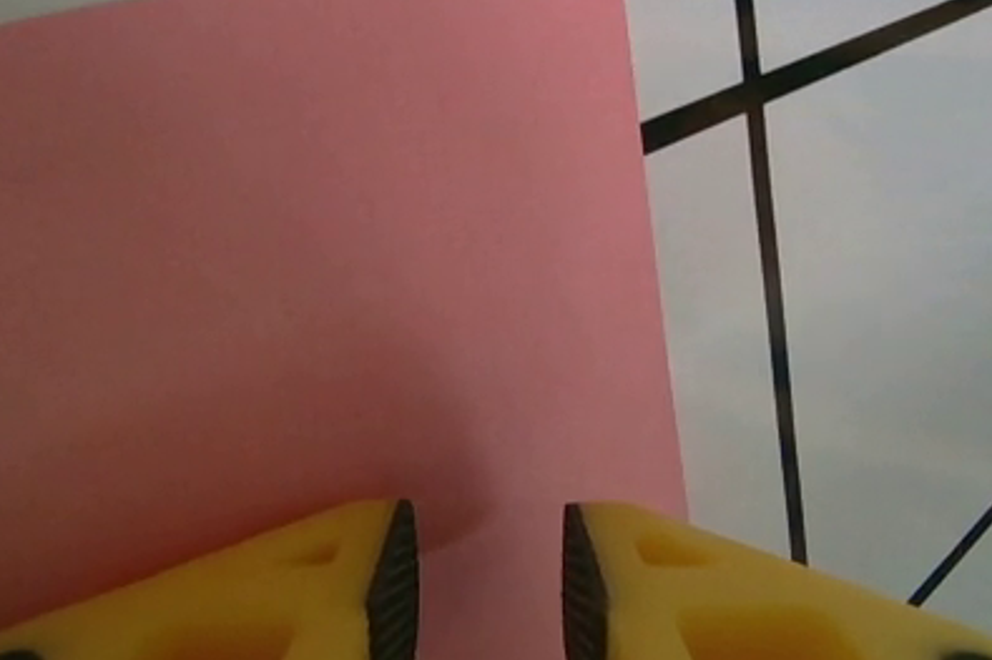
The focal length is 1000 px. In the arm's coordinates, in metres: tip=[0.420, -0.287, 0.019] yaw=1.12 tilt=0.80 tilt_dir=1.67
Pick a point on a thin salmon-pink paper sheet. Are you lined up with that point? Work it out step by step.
Thin salmon-pink paper sheet: pixel (69, 302)
Going straight down, the gripper lands at: (442, 521)
Offset right in the image: about -0.036 m
Offset up in the image: about 0.026 m
Image right, in the arm's axes = (cos(yaw), sin(yaw)) = (cos(1.12), sin(1.12)) = (0.436, 0.900)
Image up, in the arm's axes = (-sin(yaw), cos(yaw)) = (-0.900, 0.436)
Move = offset right * image right + offset up * image up = -0.036 * (0.436, 0.900) + 0.026 * (-0.900, 0.436) = (-0.039, -0.021) m
Target = tip + move = (0.420, -0.287) + (-0.039, -0.021) = (0.381, -0.308) m
Length of the move = sqrt((-0.039)^2 + (-0.021)^2) = 0.044 m
Lined up (within 0.02 m)? 0.044 >= 0.02, so no
